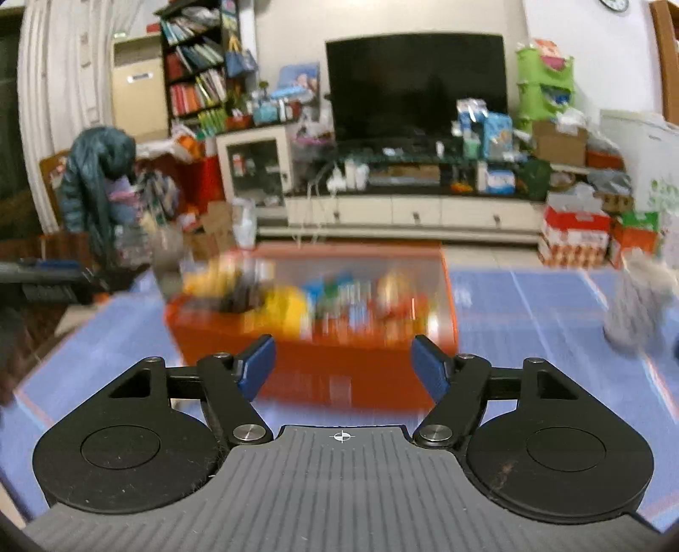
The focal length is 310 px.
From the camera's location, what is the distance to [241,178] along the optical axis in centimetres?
184.7

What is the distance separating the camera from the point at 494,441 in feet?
0.167

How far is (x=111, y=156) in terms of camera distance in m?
1.133

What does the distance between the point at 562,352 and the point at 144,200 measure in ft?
5.307

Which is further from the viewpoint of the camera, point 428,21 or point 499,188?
point 428,21

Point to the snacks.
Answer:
(323, 302)

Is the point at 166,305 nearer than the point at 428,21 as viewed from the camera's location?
Yes

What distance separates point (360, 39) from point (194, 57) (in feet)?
3.958

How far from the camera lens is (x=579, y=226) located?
3.829 ft

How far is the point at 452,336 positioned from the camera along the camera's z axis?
23.5cm

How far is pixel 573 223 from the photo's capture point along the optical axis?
1.172 metres

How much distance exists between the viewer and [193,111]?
6.260 ft

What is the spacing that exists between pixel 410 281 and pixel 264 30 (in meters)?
2.362

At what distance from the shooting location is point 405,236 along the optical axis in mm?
1576

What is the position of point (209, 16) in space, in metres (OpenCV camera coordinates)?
(-0.951, -1.733, 1.531)

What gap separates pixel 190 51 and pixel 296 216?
60.13 inches

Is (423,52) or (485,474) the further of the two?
(423,52)

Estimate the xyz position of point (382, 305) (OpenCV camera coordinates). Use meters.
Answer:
(0.035, 0.038, 0.305)

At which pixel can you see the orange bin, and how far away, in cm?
[340,374], 26.5 cm
